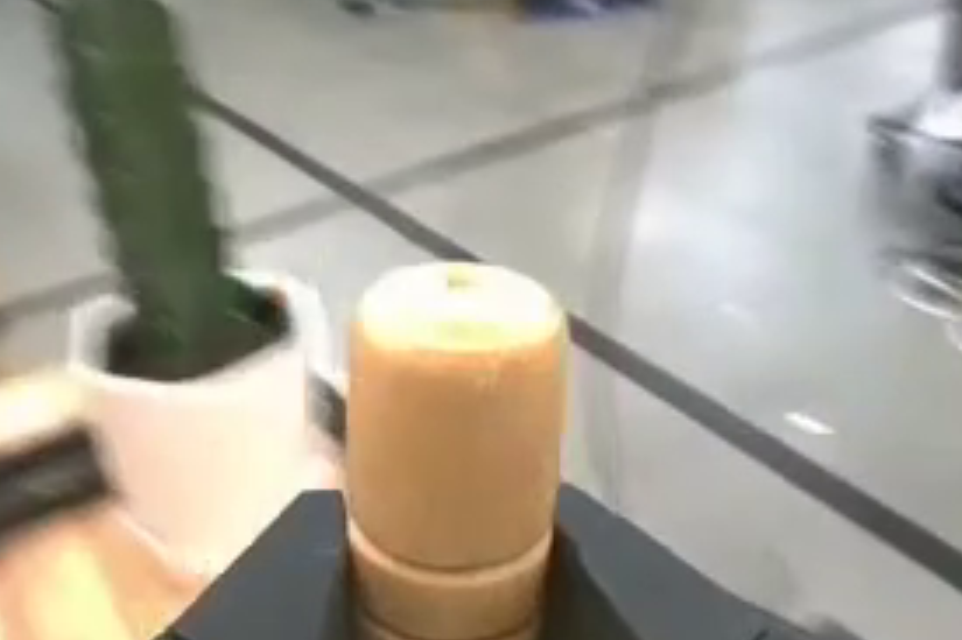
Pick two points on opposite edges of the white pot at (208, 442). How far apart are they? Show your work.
Real span ≈ 12.1 cm
Edges: (97, 447), (311, 409)
Span in pixels = sqrt((311 - 97)^2 + (447 - 409)^2) = 217 px
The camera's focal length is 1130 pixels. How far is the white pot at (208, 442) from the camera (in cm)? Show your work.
Depth = focal length * real span / span in pixels = 1130 * 12.1 / 217 = 63.0 cm
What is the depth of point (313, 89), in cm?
412.5
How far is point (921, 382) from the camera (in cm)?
211.2
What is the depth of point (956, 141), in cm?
262.2
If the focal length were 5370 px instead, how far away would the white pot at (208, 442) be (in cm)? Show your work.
Depth = focal length * real span / span in pixels = 5370 * 12.1 / 217 = 299.4 cm
